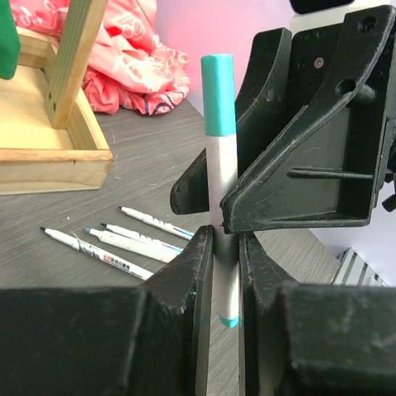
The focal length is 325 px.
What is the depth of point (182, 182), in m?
0.143
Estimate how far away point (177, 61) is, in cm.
67.4
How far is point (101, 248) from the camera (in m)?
0.344
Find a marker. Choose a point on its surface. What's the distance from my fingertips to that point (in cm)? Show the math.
Where the fingertips would meet: at (223, 235), depth: about 14.9 cm
Marker: at (223, 190), depth: about 13.1 cm
Ahead = object depth - fingertip depth = 13.1 - 14.9 = -1.8 cm
Right of the fingertips: about 0.1 cm
Down from the fingertips: about -2.1 cm
Total distance = sqrt(ahead^2 + right^2 + down^2) = sqrt((-1.8)^2 + 0.1^2 + (-2.1)^2) = 2.8 cm
